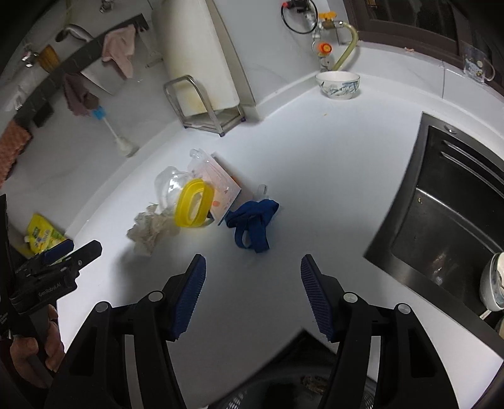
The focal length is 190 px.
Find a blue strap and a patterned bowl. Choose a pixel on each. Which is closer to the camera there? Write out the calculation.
Blue strap: pixel (252, 220), depth ≈ 21.2 cm
Patterned bowl: pixel (338, 84), depth ≈ 33.5 cm
Depths: 21.2 < 33.5
Answer: blue strap
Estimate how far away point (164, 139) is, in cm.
52.0
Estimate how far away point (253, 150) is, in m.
0.344
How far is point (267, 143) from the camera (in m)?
0.345
